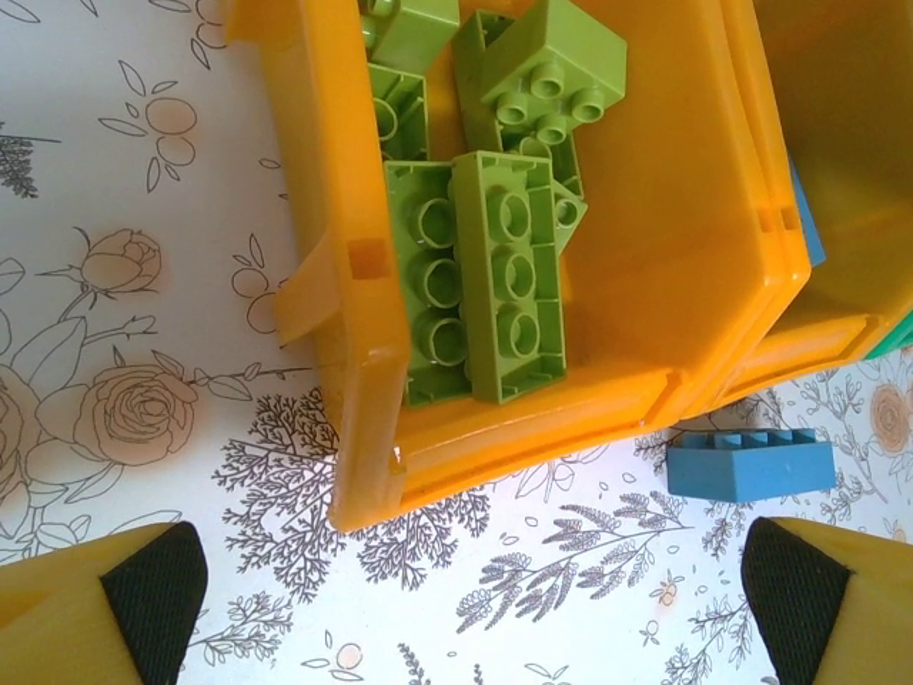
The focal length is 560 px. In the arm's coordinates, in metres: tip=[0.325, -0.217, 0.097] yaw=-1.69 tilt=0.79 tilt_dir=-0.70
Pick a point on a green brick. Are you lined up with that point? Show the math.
Green brick: at (502, 191)
Spot straight below the gripper: (382, 518)
Gap right in the picture ≈ 0.030 m
Gap up in the picture ≈ 0.085 m
Picture right, in the arm's axes = (cos(yaw), sin(yaw)) = (cos(-1.69), sin(-1.69)) = (-0.119, -0.993)
Picture up, in the arm's axes = (-sin(yaw), cos(yaw)) = (0.993, -0.119)
Move = gap right · picture right + gap up · picture up = 0.030 · (-0.119, -0.993) + 0.085 · (0.993, -0.119) = (0.081, -0.040) m
Target = tip + move = (0.325, -0.217) + (0.081, -0.040) = (0.406, -0.257) m
Length of the move = √(0.081² + (-0.040)²) = 0.090 m
Lined up (within 0.02 m)? 0.090 ≥ 0.02, so no
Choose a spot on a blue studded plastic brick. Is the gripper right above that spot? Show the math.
Blue studded plastic brick: at (752, 464)
Spot straight below the gripper: (382, 518)
Gap right in the picture ≈ 0.146 m
Gap up in the picture ≈ 0.008 m
Picture right, in the arm's axes = (cos(yaw), sin(yaw)) = (cos(-1.69), sin(-1.69)) = (-0.119, -0.993)
Picture up, in the arm's axes = (-sin(yaw), cos(yaw)) = (0.993, -0.119)
Move = gap right · picture right + gap up · picture up = 0.146 · (-0.119, -0.993) + 0.008 · (0.993, -0.119) = (-0.009, -0.146) m
Target = tip + move = (0.325, -0.217) + (-0.009, -0.146) = (0.316, -0.363) m
Length of the move = √((-0.009)² + (-0.146)²) = 0.146 m
Lined up (within 0.02 m)? 0.146 ≥ 0.02, so no
